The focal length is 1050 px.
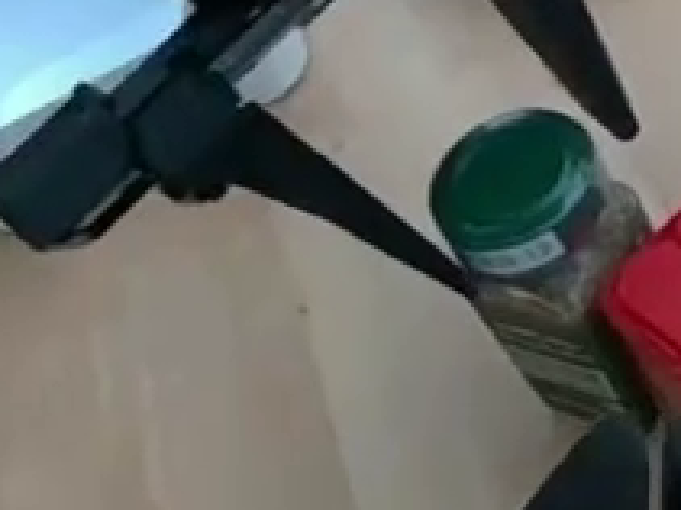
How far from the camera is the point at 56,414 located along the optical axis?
0.45 metres

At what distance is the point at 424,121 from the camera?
0.45 metres

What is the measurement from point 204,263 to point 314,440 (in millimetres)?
116

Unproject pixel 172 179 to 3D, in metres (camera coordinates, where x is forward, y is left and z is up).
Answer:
(0.237, 0.035, 0.016)

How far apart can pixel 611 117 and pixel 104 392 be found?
0.26 meters

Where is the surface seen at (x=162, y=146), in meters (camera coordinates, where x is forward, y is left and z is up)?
(0.237, 0.037, 0.023)

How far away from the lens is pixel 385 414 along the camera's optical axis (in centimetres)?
37.1

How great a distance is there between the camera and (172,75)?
243mm

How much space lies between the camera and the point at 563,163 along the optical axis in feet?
0.82

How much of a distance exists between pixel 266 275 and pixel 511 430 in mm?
141

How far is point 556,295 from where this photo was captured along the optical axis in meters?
0.26

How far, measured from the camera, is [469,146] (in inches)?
10.66

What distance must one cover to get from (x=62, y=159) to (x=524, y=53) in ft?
0.85

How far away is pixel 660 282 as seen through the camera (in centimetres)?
24.9

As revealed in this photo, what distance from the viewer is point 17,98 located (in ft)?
1.99

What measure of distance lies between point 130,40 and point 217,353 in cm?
23.5

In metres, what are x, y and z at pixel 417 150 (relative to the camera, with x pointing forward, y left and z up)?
(0.442, -0.034, 0.044)

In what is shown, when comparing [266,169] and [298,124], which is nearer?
[266,169]

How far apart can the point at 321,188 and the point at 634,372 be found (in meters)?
0.10
